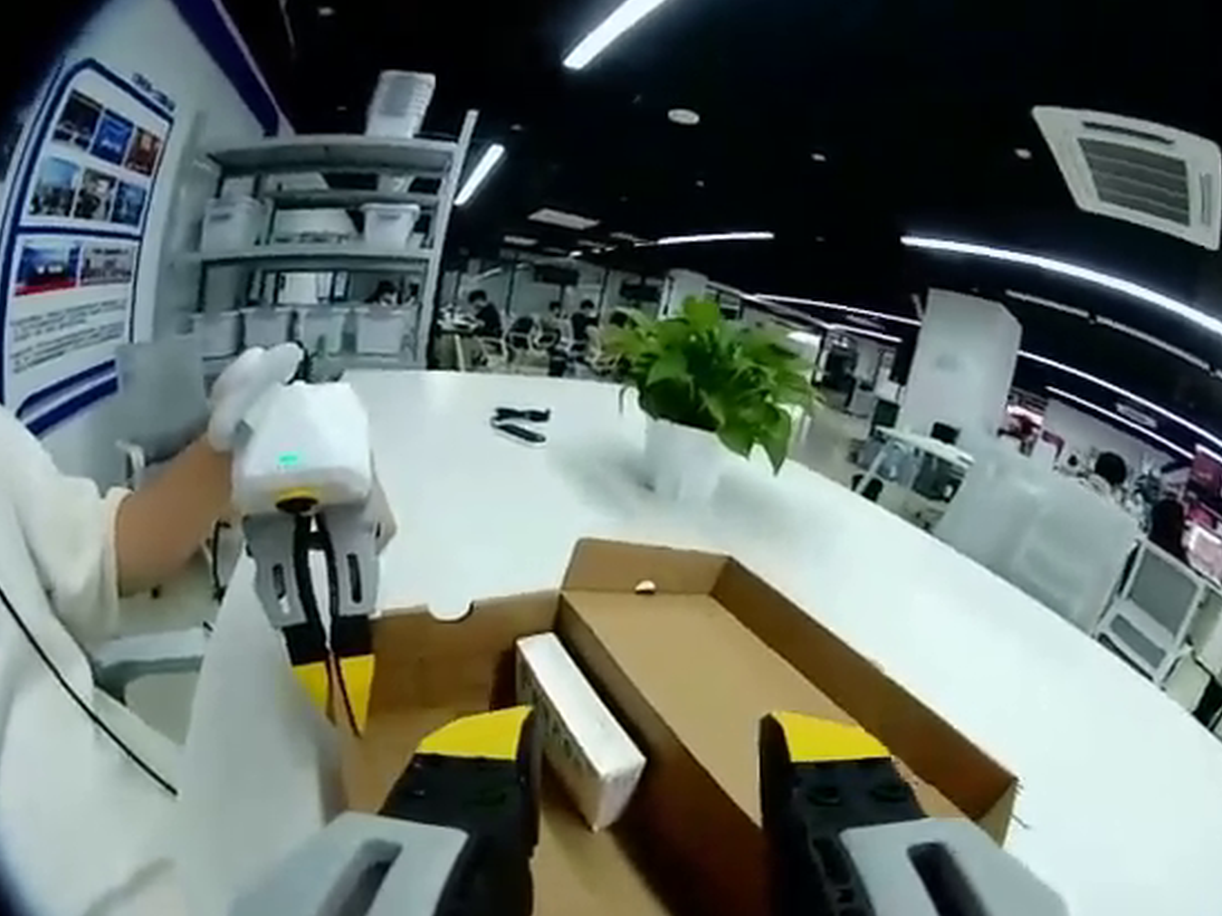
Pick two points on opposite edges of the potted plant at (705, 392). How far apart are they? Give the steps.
Physical span ≈ 25.9 cm
Edges: (646, 413), (801, 360)
Span in the image = √((801 - 646)² + (413 - 360)²) = 164 px
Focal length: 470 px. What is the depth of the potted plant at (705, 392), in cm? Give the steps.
Distance from the camera = focal length · physical span / span in the image = 470 · 25.9 / 164 = 74.2 cm
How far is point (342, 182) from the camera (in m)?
2.252
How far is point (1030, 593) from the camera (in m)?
0.699
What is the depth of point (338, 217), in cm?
260.9
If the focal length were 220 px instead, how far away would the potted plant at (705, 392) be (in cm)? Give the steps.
Distance from the camera = focal length · physical span / span in the image = 220 · 25.9 / 164 = 34.7 cm
